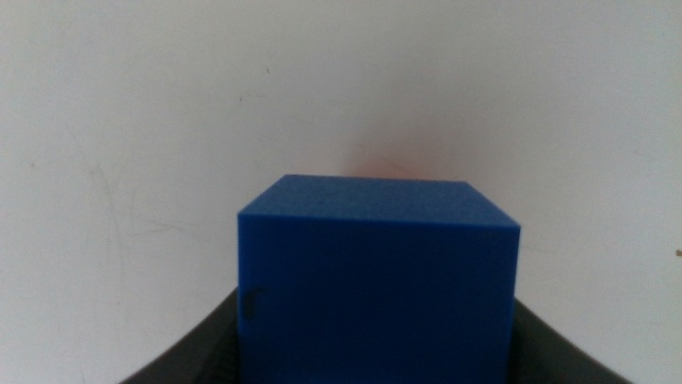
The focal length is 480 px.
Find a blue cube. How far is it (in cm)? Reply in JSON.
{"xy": [375, 280], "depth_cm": 9.6}
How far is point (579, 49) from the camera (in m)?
0.225
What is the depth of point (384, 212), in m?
0.105
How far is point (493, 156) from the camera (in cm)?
22.7
